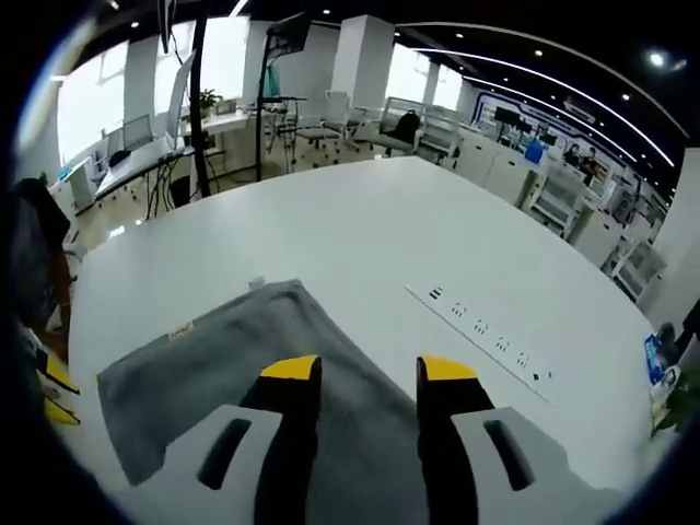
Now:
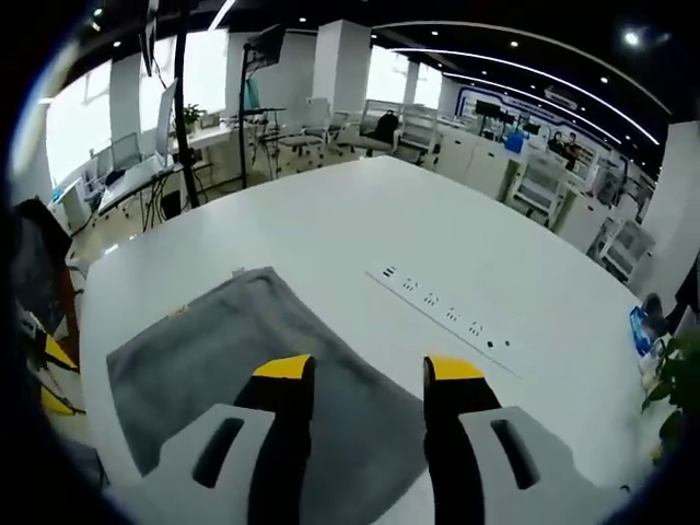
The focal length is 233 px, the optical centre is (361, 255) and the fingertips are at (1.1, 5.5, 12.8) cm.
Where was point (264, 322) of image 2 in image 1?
[289, 347]
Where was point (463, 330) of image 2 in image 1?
[489, 345]
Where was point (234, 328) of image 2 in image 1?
[252, 355]
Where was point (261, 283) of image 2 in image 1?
[287, 301]
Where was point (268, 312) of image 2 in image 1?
[295, 336]
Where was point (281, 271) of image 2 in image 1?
[308, 285]
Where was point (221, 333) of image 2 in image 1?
[236, 360]
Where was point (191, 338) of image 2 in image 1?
[199, 364]
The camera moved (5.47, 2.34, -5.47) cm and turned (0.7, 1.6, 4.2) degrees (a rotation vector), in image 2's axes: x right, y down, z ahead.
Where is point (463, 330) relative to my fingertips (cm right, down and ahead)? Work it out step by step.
Match in image 1: (489, 345)
Lens distortion: too large to triangulate
Estimated depth: about 29.8 cm
Right of the camera: about 14.5 cm
Down from the camera: about 10.8 cm
From the fingertips = (right, down, depth) - fingertips = (14.5, 10.8, 29.8) - (1.1, 5.5, 12.8) = (13.4, 5.3, 17.0) cm
If I closed now, would that point be between the fingertips? no
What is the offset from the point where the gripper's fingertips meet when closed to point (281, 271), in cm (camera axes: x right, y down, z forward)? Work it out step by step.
Match in image 1: (308, 285)
Lens distortion: too large to triangulate
Estimated depth: about 35.6 cm
Right of the camera: about -12.8 cm
Down from the camera: about 2.6 cm
From the fingertips = (right, down, depth) - fingertips = (-12.8, 2.6, 35.6) - (1.1, 5.5, 12.8) = (-13.9, -2.9, 22.8) cm
If I closed now, would that point be between the fingertips? no
